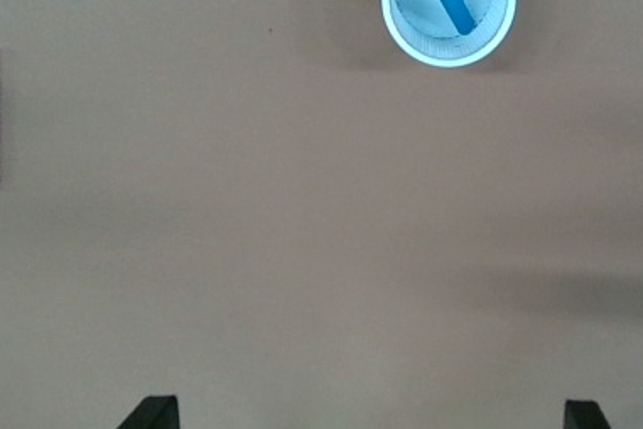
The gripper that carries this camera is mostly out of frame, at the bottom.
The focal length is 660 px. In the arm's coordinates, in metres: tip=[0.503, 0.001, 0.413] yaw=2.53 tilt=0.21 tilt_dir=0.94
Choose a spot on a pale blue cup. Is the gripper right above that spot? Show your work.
Pale blue cup: pixel (421, 21)
Going straight down, the gripper lands at: (404, 94)
Error right in the image ≈ 0.014 m
Error up in the image ≈ 0.061 m
Image right, in the arm's axes = (cos(yaw), sin(yaw)) = (cos(2.53), sin(2.53)) = (-0.819, 0.574)
Image up, in the arm's axes = (-sin(yaw), cos(yaw)) = (-0.574, -0.819)
Move = error right × image right + error up × image up = 0.014 × (-0.819, 0.574) + 0.061 × (-0.574, -0.819) = (-0.046, -0.042) m
Goal = tip + move = (0.503, 0.001) + (-0.046, -0.042) = (0.457, -0.041) m
Length of the move = √((-0.046)² + (-0.042)²) = 0.062 m
Lined up (within 0.02 m)? 0.062 ≥ 0.02, so no
